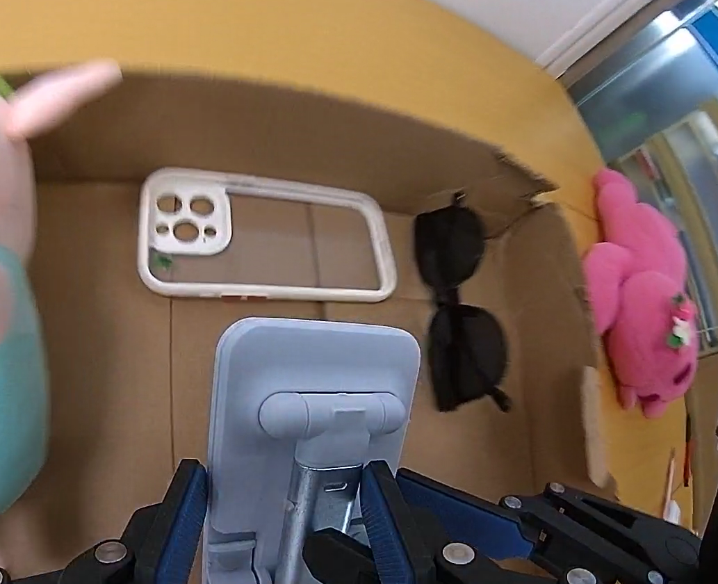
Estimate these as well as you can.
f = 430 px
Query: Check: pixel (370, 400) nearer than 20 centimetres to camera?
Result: yes
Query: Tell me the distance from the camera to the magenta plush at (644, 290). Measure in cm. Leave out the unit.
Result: 38.1
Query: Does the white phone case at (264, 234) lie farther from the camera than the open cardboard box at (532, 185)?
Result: no
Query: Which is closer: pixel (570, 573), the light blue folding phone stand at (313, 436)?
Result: pixel (570, 573)
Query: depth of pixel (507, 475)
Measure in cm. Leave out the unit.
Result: 27.2
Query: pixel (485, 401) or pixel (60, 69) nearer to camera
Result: pixel (60, 69)
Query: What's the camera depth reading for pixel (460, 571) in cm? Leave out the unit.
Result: 6.9
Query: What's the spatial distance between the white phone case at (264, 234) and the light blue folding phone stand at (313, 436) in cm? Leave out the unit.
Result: 15.4
